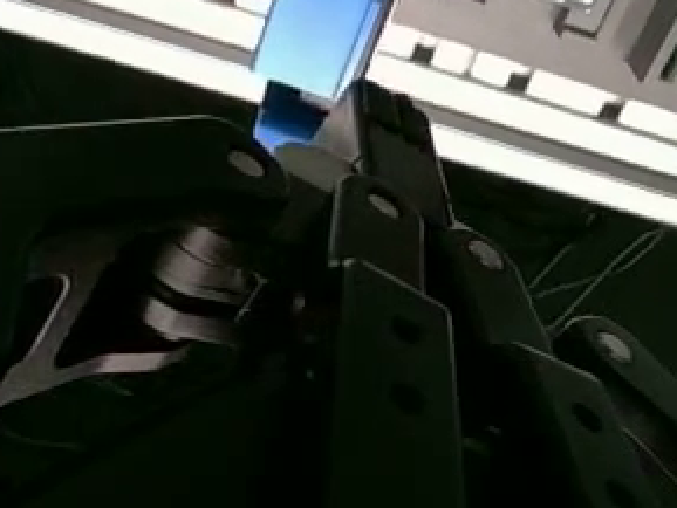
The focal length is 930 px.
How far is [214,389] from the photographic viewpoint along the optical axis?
8.7cm

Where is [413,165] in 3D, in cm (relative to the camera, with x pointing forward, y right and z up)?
(14.6, 1.2, 1.4)

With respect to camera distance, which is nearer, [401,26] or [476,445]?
[476,445]

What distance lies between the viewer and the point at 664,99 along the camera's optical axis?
0.361m

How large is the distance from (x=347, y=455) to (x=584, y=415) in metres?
0.035

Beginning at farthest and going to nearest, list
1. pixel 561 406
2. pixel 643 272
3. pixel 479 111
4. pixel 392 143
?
pixel 643 272 → pixel 479 111 → pixel 392 143 → pixel 561 406

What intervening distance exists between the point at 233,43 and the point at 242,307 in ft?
0.871

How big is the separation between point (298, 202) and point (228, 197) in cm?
1.8

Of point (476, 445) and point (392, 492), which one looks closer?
point (392, 492)

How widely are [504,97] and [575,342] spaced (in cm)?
25.9

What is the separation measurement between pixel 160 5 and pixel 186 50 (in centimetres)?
2.0

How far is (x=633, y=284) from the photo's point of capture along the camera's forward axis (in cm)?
147.4

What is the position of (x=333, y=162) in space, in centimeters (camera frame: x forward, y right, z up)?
(14.3, -0.1, 1.4)

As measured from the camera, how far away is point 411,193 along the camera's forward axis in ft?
0.450

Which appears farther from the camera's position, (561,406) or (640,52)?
(640,52)

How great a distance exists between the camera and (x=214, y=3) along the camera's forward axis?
1.144 feet

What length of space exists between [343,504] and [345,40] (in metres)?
0.135

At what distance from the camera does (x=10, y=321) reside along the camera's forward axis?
0.249ft

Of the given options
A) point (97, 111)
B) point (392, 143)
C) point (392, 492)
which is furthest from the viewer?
point (97, 111)

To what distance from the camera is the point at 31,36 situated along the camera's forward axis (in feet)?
1.167

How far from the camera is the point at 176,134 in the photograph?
4.44 inches

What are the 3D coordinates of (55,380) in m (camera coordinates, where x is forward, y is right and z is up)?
(0.101, -0.031, -0.014)

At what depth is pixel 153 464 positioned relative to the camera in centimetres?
7.6
